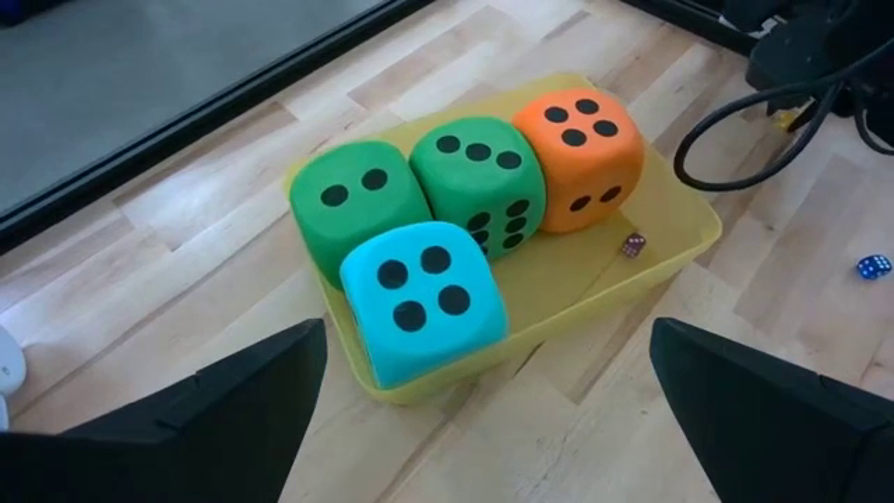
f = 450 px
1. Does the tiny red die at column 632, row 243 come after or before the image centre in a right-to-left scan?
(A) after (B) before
(B)
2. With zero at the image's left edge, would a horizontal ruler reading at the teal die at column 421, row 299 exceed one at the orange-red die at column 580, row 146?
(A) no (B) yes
(A)
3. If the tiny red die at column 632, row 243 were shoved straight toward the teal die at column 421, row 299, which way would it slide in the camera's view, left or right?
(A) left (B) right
(A)
